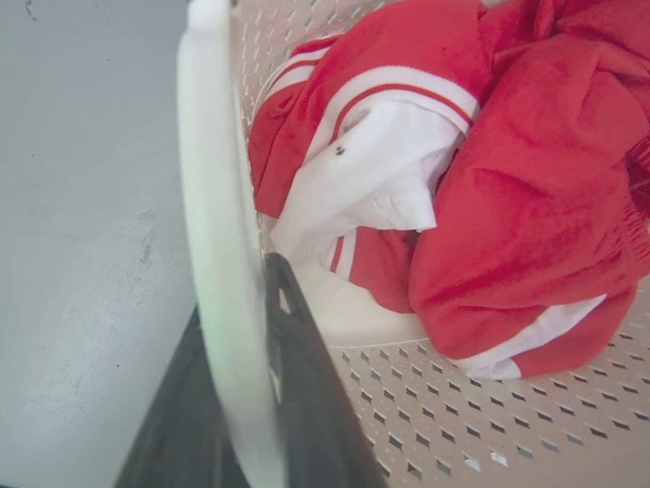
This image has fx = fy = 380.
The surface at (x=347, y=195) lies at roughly 21.5 cm from the camera.
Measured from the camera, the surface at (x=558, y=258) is 23.0 cm away.
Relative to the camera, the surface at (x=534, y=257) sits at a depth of 23.2 cm.
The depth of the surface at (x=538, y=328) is 25.5 cm.
